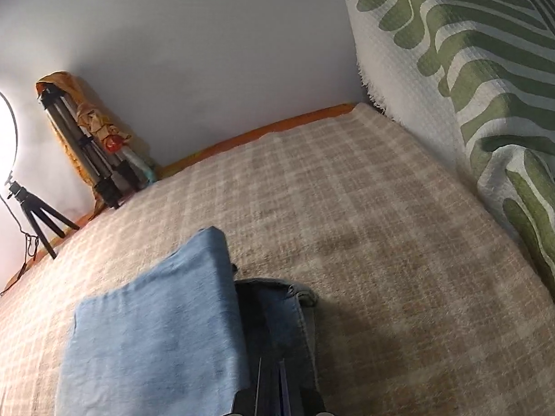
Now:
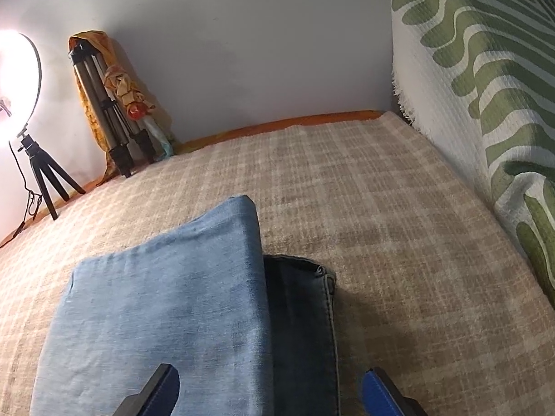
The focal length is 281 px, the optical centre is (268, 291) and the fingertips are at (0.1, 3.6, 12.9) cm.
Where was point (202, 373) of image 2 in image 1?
[192, 400]
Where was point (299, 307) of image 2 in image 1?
[276, 328]
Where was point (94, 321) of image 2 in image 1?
[98, 359]
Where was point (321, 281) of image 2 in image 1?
[292, 300]
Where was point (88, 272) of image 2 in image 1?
[87, 312]
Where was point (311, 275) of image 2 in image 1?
[283, 296]
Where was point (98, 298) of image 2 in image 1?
[99, 337]
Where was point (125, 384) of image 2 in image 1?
[130, 414]
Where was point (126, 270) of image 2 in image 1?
[120, 308]
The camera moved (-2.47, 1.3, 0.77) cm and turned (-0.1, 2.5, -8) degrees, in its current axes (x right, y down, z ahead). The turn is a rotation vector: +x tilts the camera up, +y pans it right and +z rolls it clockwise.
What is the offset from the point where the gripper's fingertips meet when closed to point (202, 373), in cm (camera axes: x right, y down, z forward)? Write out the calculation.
Match in image 1: (192, 400)
Lens distortion: too large to triangulate
Depth by eye ≈ 14.4 cm
Right of the camera ≈ -3.5 cm
Down from the camera ≈ 4.4 cm
Offset = (right, down, depth) - fingertips = (-3.5, 4.4, 14.4) - (0.1, 3.6, 12.9) = (-3.6, 0.8, 1.5) cm
Is that point where the fingertips would close? maybe
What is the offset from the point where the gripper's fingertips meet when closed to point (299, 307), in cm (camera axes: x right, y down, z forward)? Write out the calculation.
Match in image 1: (276, 328)
Lens distortion: small
With the camera's turn undone = (276, 328) rotated by (0.1, -2.5, 8) degrees = (259, 327)
Shift in x = 259 - 299 = -40 px
Pixels from centre = 259 - 268 = -9 px
Depth = (focal length * move right - pixels from centre * move ahead) / shift = (281 * (-2.47) - (-9) * 0.77) / (-40) = (-694.07 - (-6.93)) / (-40) = -687.14 / (-40) = 17.2 cm
Right of the camera = (x - centre x) * depth / focal length = (299 - 268) * 17.2 / 281 = 1.9 cm
Down from the camera = (y - centre y) * depth / focal length = (307 - 291) * 17.2 / 281 = 1.0 cm
Offset = (right, down, depth) - fingertips = (1.9, 1.0, 17.2) - (0.1, 3.6, 12.9) = (1.8, -2.6, 4.3) cm
Is that point where the fingertips would close? no
